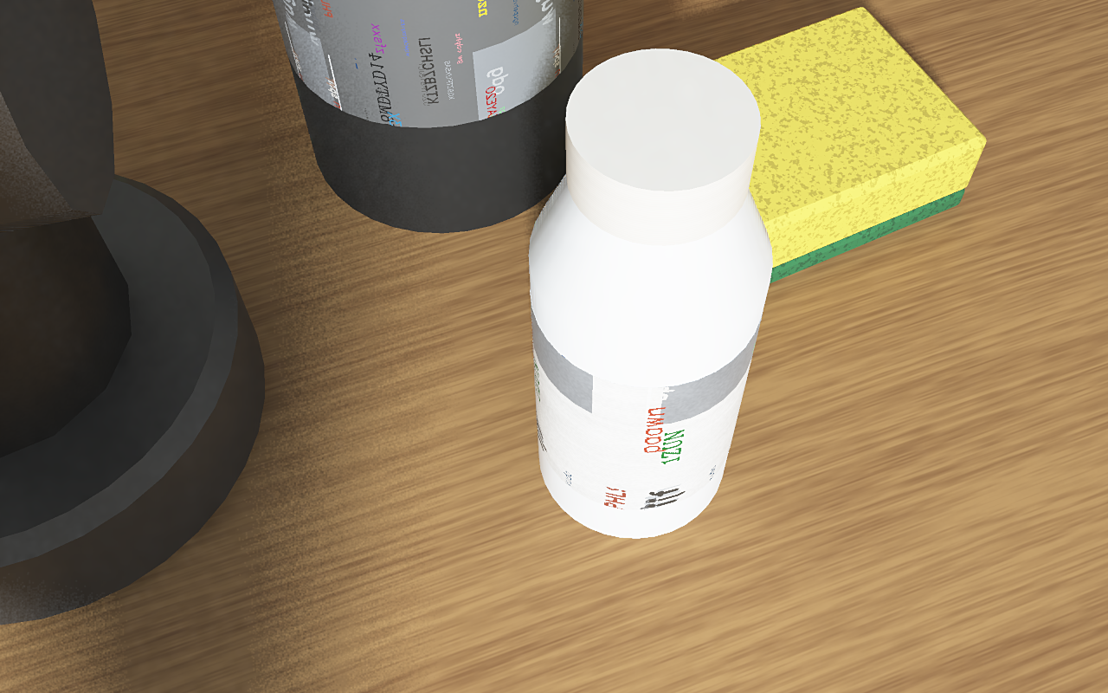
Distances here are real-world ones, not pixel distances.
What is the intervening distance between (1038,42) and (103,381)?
0.907 feet

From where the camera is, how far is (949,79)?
33.7 centimetres

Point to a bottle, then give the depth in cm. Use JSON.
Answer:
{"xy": [647, 291], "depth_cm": 18.8}

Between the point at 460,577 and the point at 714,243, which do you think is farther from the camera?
the point at 460,577

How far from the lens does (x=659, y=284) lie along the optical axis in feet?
0.615

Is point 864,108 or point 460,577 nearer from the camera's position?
point 460,577

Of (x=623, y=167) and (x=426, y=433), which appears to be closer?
(x=623, y=167)

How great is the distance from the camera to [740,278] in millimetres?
194

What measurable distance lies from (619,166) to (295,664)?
0.135 m

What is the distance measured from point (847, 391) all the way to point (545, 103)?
0.334 feet

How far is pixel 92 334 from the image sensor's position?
23.3 centimetres

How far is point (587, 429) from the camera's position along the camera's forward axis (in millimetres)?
224

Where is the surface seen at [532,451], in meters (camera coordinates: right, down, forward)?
(-0.005, 0.025, 0.272)

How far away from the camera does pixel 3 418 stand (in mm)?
225

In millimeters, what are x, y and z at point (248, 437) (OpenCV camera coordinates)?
(-70, 21, 266)

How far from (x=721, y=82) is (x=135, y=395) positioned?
0.452ft

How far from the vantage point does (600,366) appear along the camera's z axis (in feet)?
0.666

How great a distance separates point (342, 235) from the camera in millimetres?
308
